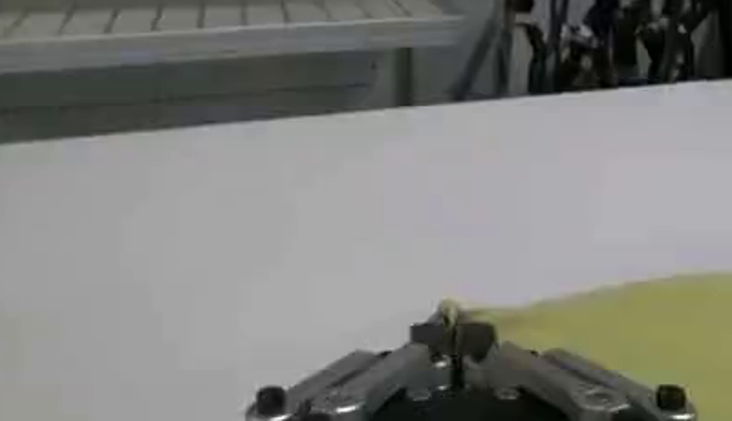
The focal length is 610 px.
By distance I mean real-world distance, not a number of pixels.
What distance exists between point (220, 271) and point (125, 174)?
0.372ft

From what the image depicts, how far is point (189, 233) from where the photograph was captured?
305 mm

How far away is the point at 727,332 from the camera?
0.239 meters

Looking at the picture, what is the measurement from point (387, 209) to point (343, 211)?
23 mm

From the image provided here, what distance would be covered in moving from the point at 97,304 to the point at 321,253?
9.6 centimetres

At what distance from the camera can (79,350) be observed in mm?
240

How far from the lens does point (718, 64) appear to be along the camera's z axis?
48.94 inches

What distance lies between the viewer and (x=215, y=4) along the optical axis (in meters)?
0.911

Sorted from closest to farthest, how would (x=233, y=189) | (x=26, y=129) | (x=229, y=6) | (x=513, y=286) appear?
1. (x=513, y=286)
2. (x=233, y=189)
3. (x=229, y=6)
4. (x=26, y=129)

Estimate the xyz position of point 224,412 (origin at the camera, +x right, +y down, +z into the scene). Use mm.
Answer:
(-48, 69, 215)

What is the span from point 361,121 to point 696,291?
23.6 cm

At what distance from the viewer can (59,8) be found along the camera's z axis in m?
0.889

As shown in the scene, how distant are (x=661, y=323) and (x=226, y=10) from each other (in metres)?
0.805

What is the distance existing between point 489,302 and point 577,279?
47mm

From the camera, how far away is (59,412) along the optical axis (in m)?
0.216

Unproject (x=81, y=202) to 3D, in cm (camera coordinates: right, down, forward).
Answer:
(-14.9, -0.5, 33.0)

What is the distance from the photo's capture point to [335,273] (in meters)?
0.277

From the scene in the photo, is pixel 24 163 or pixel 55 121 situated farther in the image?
pixel 55 121

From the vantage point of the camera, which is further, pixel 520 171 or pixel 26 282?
pixel 520 171

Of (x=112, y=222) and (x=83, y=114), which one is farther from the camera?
(x=83, y=114)

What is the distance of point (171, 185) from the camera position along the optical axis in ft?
1.128

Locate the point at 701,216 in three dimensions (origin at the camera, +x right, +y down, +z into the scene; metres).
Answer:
(0.182, 0.004, 0.313)

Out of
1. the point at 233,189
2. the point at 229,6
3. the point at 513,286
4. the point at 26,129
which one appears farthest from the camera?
the point at 26,129
